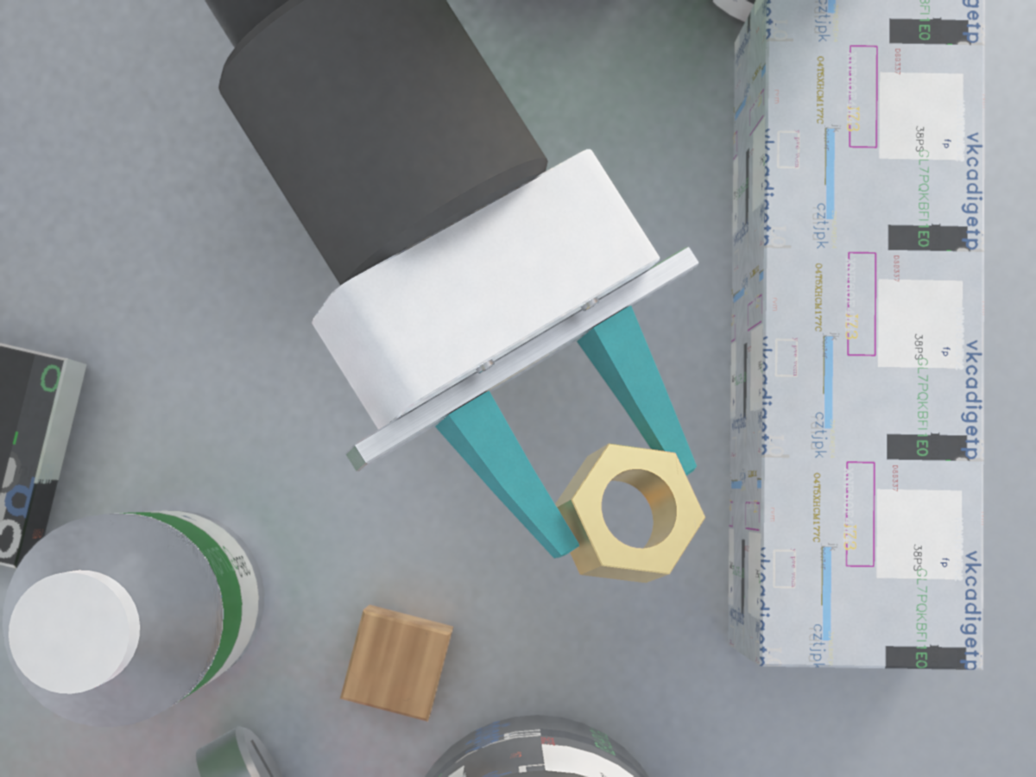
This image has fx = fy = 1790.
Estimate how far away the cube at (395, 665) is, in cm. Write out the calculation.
Physical size ≈ 3.1 cm
Endpoints: (384, 710), (409, 615)
Size in the image = √((409 − 384)² + (710 − 615)²) = 98 px
Depth = focal length × physical size ÷ size in the image = 1790 × 3.1 ÷ 98 = 56.6 cm
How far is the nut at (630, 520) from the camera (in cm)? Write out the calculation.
Physical size ≈ 3.6 cm
Endpoints: (598, 449), (657, 578)
Size in the image = √((657 − 598)² + (578 − 449)²) = 142 px
Depth = focal length × physical size ÷ size in the image = 1790 × 3.6 ÷ 142 = 45.4 cm
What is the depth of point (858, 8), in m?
0.53
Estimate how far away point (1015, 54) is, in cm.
60.4
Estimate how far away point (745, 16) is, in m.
0.59
